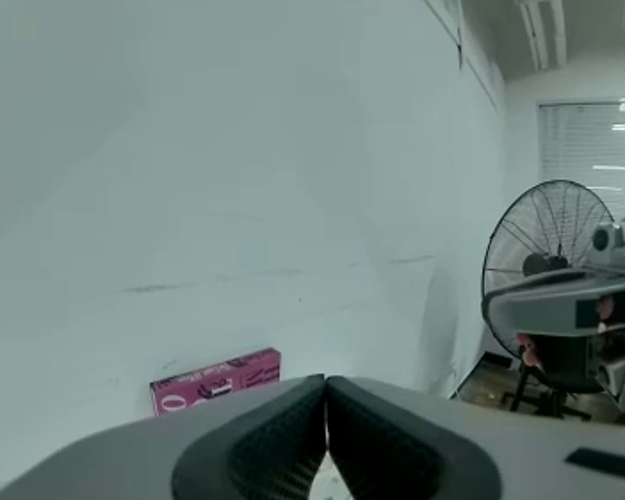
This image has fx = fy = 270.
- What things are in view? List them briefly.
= Gripper fingers, pinkish-purple box, fan, robot arm, window blinds, ceiling light
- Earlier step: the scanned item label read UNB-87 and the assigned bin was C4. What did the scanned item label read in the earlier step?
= The scanned item label read UNB-87.
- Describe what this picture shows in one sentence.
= A gripper with two dark fingers points toward a pale surface with a pinkish-purple box on it, while a large fan and part of a robot arm appear on the right.
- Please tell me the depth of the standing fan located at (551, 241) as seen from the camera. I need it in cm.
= 89.8
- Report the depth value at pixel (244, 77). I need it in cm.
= 42.1
